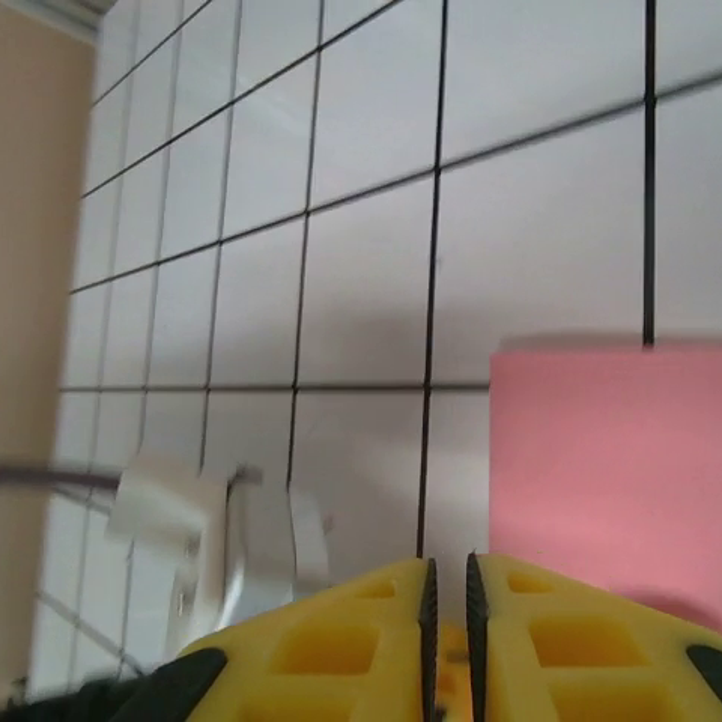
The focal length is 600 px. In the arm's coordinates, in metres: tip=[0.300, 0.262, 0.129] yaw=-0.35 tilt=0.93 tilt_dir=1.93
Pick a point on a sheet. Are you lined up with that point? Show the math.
Sheet: at (629, 482)
Going straight down, the gripper lands at: (707, 530)
Gap right in the picture ≈ -0.024 m
Gap up in the picture ≈ 0.015 m
Picture right, in the arm's axes = (cos(yaw), sin(yaw)) = (cos(-0.35), sin(-0.35)) = (0.939, -0.343)
Picture up, in the arm's axes = (-sin(yaw), cos(yaw)) = (0.343, 0.939)
Move = gap right * picture right + gap up * picture up = -0.024 * (0.939, -0.343) + 0.015 * (0.343, 0.939) = (-0.017, 0.022) m
New position = tip + move = (0.300, 0.262) + (-0.017, 0.022) = (0.283, 0.284) m
Distance to move = sqrt((-0.017)^2 + 0.022^2) = 0.028 m
Lined up (within 0.02 m)? 0.028 >= 0.02, so no
